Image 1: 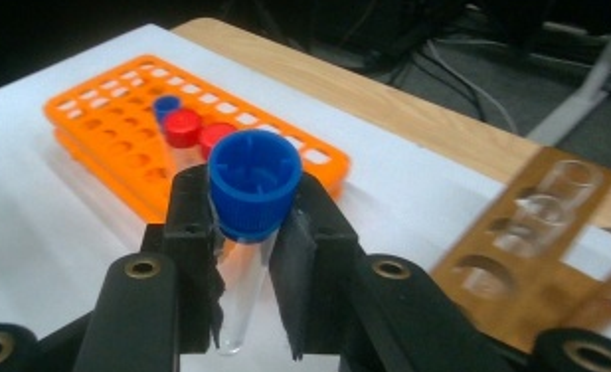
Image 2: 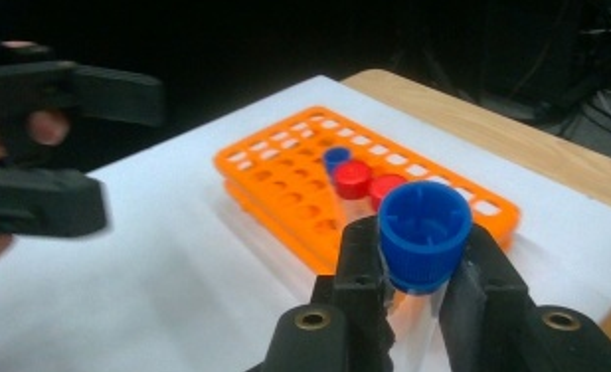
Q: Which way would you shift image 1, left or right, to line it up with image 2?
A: Right
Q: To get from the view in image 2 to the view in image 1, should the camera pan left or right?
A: Right
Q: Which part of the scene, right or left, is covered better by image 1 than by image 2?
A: Right
